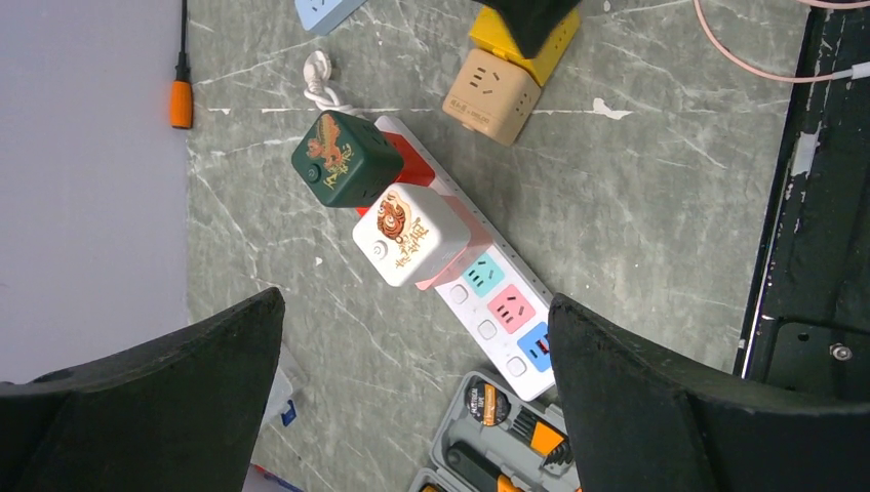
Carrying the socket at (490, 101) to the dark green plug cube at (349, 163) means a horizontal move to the left in the frame.
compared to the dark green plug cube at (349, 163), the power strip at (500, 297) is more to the right in this shot.
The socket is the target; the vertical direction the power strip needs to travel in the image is up.
